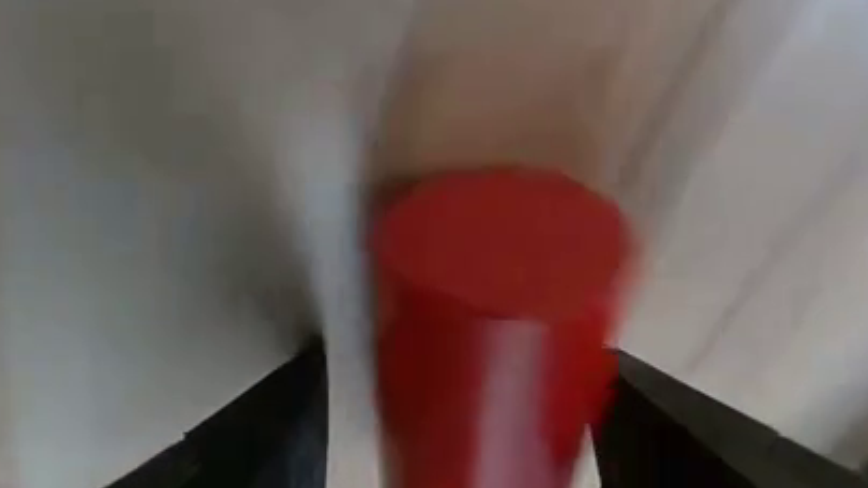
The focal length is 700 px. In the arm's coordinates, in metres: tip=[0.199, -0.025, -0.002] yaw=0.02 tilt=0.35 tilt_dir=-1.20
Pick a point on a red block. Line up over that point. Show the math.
Red block: at (497, 368)
Where the gripper would land: (452, 384)
Error right in the picture ≈ 0.000 m
Error up in the picture ≈ 0.025 m
Picture right, in the arm's axes = (cos(yaw), sin(yaw)) = (cos(0.02), sin(0.02)) = (1.000, 0.020)
Picture up, in the arm's axes = (-sin(yaw), cos(yaw)) = (-0.020, 1.000)
Move = error right · picture right + error up · picture up = 0.000 · (1.000, 0.020) + 0.025 · (-0.020, 1.000) = (-0.001, 0.025) m
New position = tip + move = (0.199, -0.025) + (-0.001, 0.025) = (0.198, 0.000) m
Distance to move = √((-0.001)² + 0.025²) = 0.025 m
Lined up before moving (within 0.02 m)? 0.025 ≥ 0.02, so no
